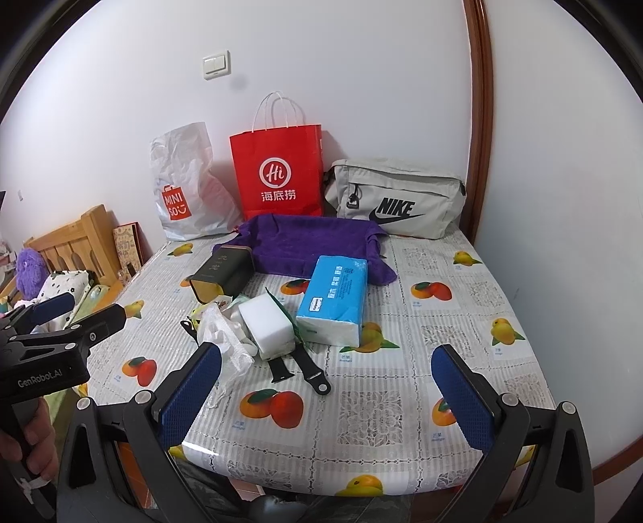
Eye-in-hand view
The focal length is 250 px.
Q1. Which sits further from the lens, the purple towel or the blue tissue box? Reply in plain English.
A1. For the blue tissue box versus the purple towel, the deeper object is the purple towel.

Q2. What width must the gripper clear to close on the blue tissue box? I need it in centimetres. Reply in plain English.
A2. The breadth of the blue tissue box is about 8.8 cm.

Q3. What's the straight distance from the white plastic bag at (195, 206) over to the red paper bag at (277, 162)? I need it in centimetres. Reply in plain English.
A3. From the white plastic bag at (195, 206) to the red paper bag at (277, 162) it is 24.5 cm.

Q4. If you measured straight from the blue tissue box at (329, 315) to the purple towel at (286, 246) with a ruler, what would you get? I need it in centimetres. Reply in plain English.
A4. The vector from the blue tissue box at (329, 315) to the purple towel at (286, 246) has a length of 30.1 cm.

